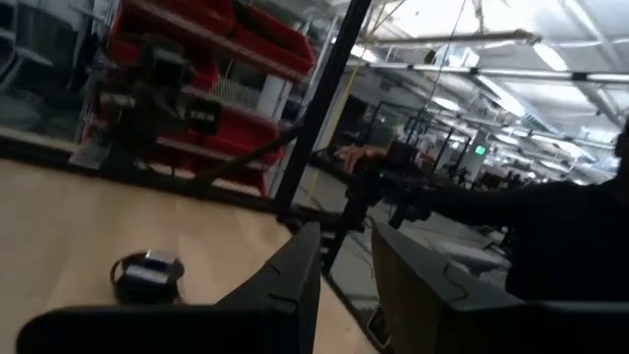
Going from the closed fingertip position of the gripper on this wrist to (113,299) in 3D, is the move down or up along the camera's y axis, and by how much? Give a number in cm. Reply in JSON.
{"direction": "down", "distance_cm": 10.3}

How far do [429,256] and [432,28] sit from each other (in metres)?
4.380

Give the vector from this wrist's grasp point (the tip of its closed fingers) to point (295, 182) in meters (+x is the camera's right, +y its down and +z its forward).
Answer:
(-0.062, -0.013, 0.670)

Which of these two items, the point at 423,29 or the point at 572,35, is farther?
the point at 423,29

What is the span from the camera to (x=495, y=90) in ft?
14.483

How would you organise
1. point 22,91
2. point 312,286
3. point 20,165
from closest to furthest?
point 312,286 < point 20,165 < point 22,91

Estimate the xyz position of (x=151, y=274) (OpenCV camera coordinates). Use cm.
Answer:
(-17.6, 10.1, 33.7)

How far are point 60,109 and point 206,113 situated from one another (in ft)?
10.944

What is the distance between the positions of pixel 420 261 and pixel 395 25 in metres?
4.429

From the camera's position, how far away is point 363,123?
4.501 metres

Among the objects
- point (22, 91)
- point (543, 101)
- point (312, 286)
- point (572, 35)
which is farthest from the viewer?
point (543, 101)

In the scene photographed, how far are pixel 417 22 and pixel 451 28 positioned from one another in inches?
15.98

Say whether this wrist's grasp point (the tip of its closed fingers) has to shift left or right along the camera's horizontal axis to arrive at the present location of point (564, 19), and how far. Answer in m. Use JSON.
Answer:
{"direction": "right", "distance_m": 2.386}

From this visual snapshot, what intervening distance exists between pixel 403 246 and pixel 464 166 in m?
4.987

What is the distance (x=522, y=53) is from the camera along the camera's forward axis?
379.0cm

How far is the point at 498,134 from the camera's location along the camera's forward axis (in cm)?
451.4

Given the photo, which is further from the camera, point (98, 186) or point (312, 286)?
point (98, 186)

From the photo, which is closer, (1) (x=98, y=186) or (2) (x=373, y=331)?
(2) (x=373, y=331)

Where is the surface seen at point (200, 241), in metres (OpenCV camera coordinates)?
(-0.182, 0.097, 0.500)

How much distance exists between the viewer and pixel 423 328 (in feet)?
0.217

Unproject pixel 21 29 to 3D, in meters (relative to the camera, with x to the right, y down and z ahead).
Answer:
(-2.545, -1.299, 2.720)

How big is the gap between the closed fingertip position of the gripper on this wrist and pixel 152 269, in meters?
0.313

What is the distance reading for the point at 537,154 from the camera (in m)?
4.502

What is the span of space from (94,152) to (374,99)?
434.1 cm

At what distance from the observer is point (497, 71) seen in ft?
13.230

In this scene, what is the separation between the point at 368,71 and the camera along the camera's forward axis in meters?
4.490

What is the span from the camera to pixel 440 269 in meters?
0.070
